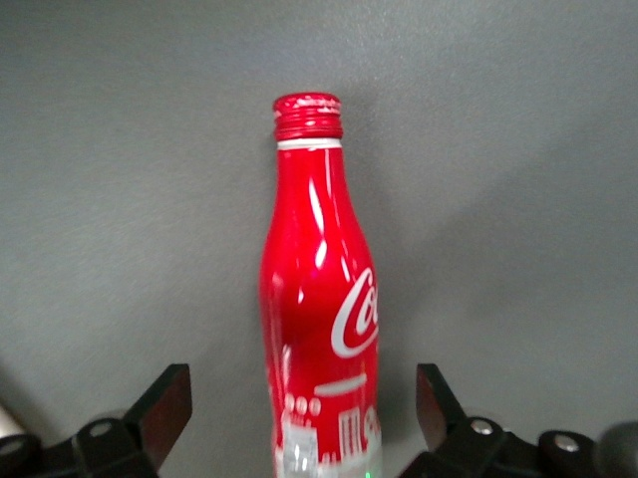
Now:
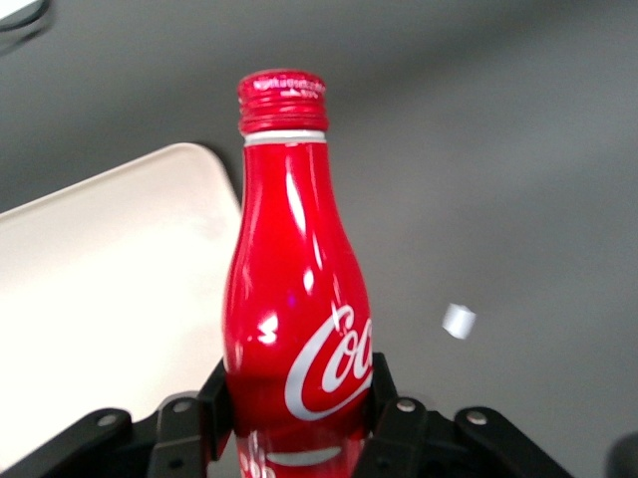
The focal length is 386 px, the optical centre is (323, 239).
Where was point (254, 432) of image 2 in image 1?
moved
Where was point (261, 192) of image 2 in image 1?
moved
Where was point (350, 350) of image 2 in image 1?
moved
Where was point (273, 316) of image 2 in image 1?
moved
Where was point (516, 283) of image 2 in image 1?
[442, 270]
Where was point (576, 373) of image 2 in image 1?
[600, 411]
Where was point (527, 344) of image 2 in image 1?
[494, 378]
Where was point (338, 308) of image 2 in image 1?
moved
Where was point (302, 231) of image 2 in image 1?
moved
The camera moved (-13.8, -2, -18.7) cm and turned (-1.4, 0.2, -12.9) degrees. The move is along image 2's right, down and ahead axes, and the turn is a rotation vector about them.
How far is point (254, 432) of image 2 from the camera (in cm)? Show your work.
Same point in image 1: it moved, so can't triangulate
Depth by eye ≈ 12.1 cm
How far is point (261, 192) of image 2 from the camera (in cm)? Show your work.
Same point in image 1: it moved, so can't triangulate
Depth by eye ≈ 11.4 cm
